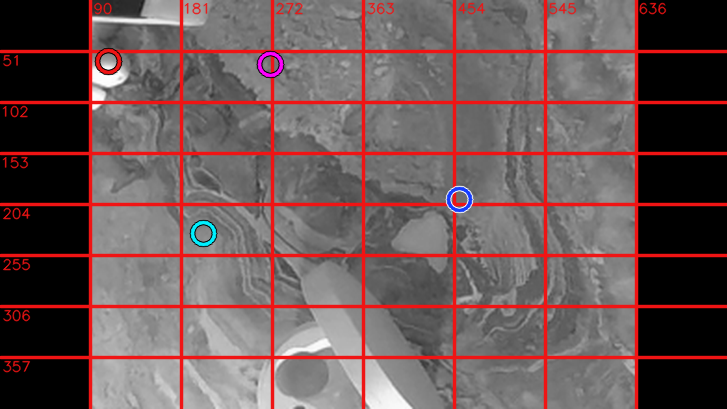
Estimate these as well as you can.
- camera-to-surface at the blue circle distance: 0.24m
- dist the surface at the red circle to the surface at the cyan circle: 0.09m
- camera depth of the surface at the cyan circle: 0.28m
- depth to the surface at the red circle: 0.32m
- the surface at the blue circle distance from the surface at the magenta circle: 0.10m
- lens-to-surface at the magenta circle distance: 0.30m
